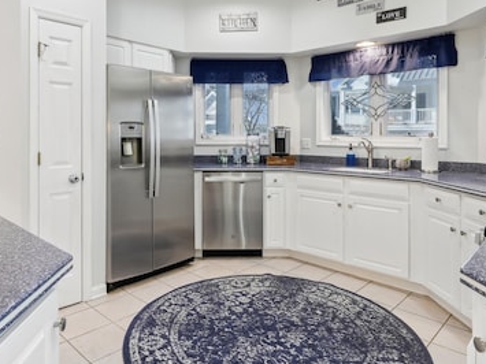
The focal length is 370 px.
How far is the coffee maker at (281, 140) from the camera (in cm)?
401.2
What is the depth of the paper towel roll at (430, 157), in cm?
310.0
